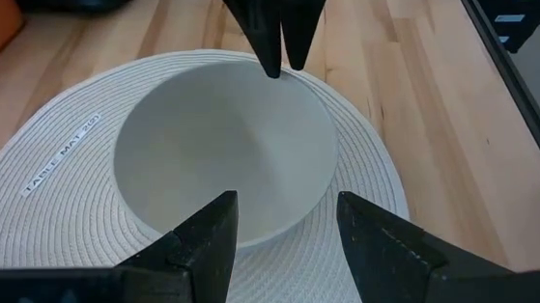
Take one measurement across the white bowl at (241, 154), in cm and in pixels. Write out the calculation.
Physical size ≈ 14.8 cm
Edge pixels: (120, 130), (332, 173)
Apparent size = √((332 - 120)² + (173 - 130)²) = 216 px
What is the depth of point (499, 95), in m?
0.317
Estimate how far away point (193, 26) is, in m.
0.398
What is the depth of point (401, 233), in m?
0.073
